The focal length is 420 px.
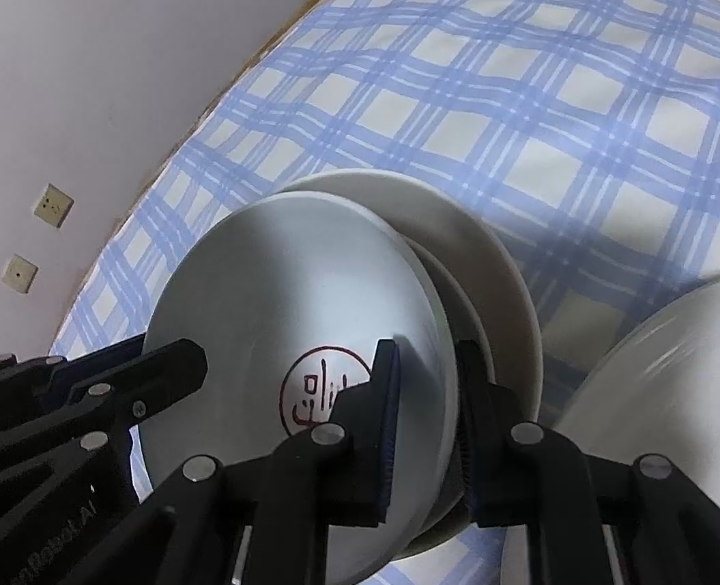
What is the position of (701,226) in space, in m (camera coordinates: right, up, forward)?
(0.141, 0.024, 0.132)

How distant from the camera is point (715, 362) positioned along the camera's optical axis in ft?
0.358

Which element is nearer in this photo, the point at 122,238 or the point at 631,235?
the point at 631,235

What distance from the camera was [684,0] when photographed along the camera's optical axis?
16.7 centimetres

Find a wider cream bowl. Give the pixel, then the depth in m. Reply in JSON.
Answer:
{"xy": [460, 243], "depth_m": 0.128}

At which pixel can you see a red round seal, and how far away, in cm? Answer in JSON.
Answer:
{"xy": [317, 386], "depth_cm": 14.9}

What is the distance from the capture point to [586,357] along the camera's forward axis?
0.476ft

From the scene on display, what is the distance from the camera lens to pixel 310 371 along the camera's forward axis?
151 mm

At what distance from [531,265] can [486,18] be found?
177 mm

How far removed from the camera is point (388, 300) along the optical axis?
0.128 m

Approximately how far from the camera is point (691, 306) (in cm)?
10.2

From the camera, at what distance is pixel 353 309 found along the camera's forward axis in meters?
0.139

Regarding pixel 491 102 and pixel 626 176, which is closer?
pixel 626 176

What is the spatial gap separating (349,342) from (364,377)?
0.013m

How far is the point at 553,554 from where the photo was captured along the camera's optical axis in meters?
0.048

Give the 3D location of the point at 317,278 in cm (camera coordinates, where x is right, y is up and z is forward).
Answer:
(-1.4, 0.5, 14.1)

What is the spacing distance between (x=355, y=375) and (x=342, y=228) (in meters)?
0.051

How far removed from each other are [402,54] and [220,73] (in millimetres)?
949

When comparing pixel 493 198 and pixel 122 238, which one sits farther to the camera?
pixel 122 238
